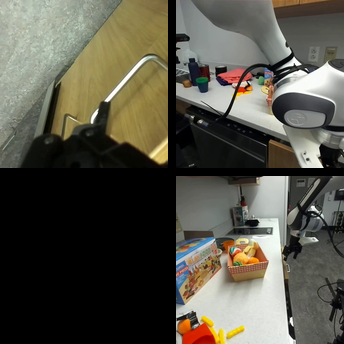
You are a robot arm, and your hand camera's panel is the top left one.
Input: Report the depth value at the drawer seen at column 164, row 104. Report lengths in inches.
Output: 8.1 inches
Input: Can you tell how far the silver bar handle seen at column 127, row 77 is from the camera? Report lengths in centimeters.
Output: 23.5 centimeters
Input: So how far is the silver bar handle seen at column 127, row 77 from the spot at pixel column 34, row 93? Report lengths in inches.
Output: 36.0 inches
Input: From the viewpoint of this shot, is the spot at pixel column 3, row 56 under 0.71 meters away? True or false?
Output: False
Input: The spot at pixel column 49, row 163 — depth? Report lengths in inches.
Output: 3.9 inches
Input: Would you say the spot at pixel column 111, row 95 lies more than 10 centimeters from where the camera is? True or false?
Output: True
